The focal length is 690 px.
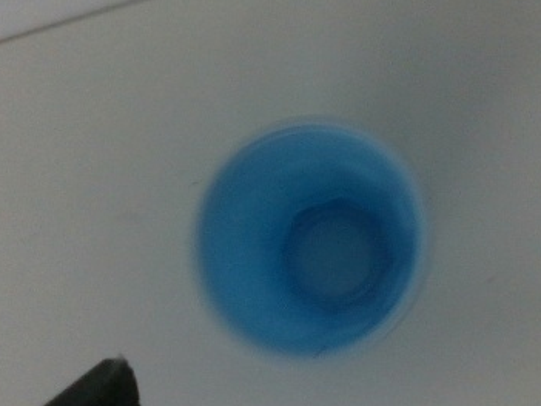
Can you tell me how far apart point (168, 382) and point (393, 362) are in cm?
9.1

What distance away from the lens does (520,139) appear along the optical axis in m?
0.269

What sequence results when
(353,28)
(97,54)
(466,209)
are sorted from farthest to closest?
1. (97,54)
2. (353,28)
3. (466,209)

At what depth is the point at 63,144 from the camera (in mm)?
309

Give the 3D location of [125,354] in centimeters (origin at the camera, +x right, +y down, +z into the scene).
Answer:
(-5.9, 6.2, 28.7)

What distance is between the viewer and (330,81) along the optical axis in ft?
0.949

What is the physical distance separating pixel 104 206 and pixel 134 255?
0.085 feet

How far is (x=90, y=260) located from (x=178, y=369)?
60 millimetres

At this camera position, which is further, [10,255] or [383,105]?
[10,255]

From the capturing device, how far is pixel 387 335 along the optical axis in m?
0.262

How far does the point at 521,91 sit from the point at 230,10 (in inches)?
4.98

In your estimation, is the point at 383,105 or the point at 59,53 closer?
the point at 383,105

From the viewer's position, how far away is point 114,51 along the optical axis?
31.2cm

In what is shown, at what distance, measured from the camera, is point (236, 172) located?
0.740ft

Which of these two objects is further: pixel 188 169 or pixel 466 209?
pixel 188 169

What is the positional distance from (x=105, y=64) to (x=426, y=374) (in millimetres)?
189

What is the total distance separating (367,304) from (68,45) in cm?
17.4

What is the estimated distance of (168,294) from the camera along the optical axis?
28.8 centimetres

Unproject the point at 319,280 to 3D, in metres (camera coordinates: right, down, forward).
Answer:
(0.020, 0.031, 0.276)

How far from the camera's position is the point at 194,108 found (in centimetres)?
30.0

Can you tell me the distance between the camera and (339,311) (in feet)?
0.887

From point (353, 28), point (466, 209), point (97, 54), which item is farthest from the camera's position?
point (97, 54)

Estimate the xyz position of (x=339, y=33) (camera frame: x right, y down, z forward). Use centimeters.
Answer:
(2.9, -7.0, 29.2)
